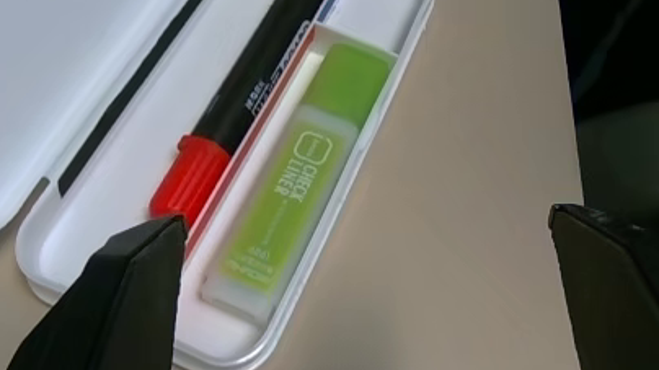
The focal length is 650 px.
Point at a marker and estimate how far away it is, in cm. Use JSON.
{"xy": [209, 145], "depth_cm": 22.0}
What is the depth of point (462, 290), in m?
0.225
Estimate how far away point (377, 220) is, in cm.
23.3
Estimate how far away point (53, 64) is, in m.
0.211
